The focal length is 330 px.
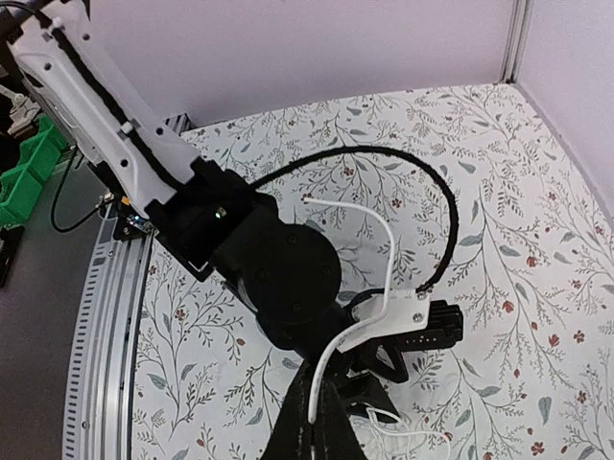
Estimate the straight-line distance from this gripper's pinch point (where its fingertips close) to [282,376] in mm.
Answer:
270

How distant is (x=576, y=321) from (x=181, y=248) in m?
0.438

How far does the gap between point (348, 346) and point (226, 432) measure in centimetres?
19.7

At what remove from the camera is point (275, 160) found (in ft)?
1.714

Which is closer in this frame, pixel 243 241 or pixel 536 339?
pixel 243 241

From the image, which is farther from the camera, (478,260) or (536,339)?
(478,260)

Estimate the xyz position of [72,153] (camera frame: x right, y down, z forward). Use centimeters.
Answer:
(-62.6, -19.7, 69.7)

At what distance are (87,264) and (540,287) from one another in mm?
683

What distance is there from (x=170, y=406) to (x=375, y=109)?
0.564m

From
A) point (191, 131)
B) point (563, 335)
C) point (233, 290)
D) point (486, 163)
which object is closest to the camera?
point (233, 290)

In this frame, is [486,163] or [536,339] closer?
[536,339]

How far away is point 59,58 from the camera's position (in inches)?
6.10

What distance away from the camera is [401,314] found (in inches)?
8.94

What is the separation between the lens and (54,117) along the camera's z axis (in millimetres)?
569

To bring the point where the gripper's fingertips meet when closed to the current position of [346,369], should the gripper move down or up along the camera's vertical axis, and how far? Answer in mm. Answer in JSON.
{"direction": "down", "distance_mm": 56}

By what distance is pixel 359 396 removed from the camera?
23.3 cm

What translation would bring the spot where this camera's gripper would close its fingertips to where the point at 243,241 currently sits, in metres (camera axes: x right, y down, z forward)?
(-0.037, -0.045, 0.085)

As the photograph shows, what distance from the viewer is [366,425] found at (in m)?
0.292

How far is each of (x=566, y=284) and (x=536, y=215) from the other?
10.9 centimetres

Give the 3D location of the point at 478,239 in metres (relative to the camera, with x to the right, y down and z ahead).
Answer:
(0.220, 0.014, 0.385)

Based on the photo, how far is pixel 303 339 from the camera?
0.246 meters

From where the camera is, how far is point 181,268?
1.431 feet

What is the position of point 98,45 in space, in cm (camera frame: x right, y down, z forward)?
(-14.7, -12.7, 17.1)

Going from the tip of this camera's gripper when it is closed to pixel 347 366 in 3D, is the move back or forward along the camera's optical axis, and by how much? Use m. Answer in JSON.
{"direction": "forward", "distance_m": 0.141}

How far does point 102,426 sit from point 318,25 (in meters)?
0.728

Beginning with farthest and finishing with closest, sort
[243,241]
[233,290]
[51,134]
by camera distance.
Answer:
[51,134] > [233,290] > [243,241]

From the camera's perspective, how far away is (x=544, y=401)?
0.853ft
